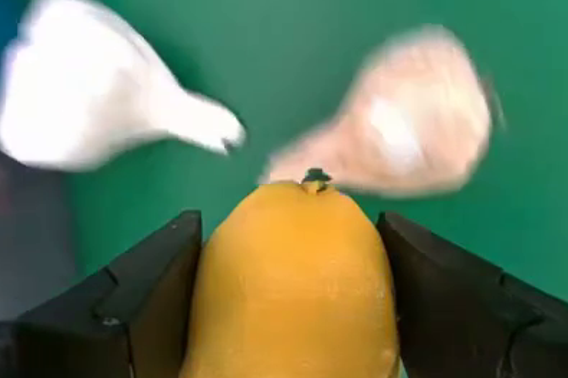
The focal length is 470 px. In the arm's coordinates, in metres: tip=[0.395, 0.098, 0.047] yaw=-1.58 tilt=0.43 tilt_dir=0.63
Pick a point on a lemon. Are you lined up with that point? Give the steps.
Lemon: pixel (289, 295)
Where the gripper would land: (294, 229)
Offset right in the image ≈ 0.005 m
Offset up in the image ≈ -0.005 m
Image right, in the arm's axes = (cos(yaw), sin(yaw)) = (cos(-1.58), sin(-1.58)) = (-0.009, -1.000)
Image up, in the arm's axes = (-sin(yaw), cos(yaw)) = (1.000, -0.009)
Move = offset right × image right + offset up × image up = 0.005 × (-0.009, -1.000) + (-0.005) × (1.000, -0.009) = (-0.005, -0.005) m
Goal = tip + move = (0.395, 0.098) + (-0.005, -0.005) = (0.390, 0.093) m
Length of the move = √((-0.005)² + (-0.005)²) = 0.007 m
Lined up (within 0.02 m)? 0.007 < 0.02, so yes
